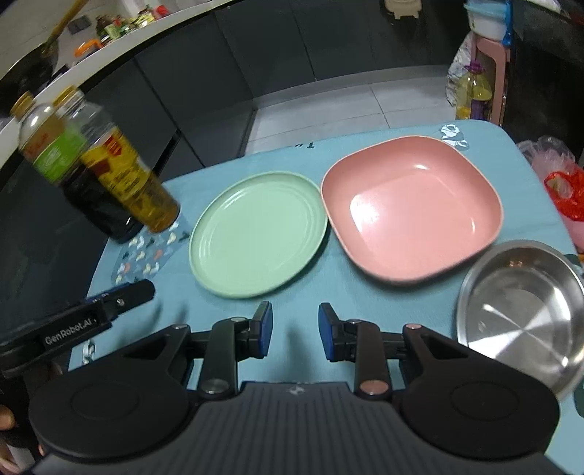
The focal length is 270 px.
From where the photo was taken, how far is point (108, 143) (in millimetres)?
219

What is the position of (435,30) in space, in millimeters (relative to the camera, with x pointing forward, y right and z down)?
(951, 743, -1120)

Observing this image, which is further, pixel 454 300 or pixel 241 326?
pixel 454 300

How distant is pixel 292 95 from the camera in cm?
143.3

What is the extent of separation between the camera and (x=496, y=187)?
20.7 cm

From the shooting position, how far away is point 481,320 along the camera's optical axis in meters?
0.152

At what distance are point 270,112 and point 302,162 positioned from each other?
1339 mm

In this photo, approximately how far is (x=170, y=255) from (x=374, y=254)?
8.68 inches

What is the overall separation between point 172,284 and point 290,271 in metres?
0.134

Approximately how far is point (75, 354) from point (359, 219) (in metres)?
0.394

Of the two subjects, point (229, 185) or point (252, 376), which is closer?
point (252, 376)

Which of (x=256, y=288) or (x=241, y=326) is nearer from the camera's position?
(x=241, y=326)

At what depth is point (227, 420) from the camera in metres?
0.045

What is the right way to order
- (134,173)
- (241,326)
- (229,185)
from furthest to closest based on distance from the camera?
1. (229,185)
2. (134,173)
3. (241,326)

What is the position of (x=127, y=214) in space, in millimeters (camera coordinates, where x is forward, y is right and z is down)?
(316, -225, -38)

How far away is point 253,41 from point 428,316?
1513 millimetres

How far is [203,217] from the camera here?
29.0cm

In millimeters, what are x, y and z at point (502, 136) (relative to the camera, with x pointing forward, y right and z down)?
(237, 251, -128)

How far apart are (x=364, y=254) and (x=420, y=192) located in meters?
0.083

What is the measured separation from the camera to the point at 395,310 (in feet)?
0.602

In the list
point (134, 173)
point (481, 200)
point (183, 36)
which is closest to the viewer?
point (481, 200)

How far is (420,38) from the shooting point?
1.018m

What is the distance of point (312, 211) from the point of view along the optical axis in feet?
0.821
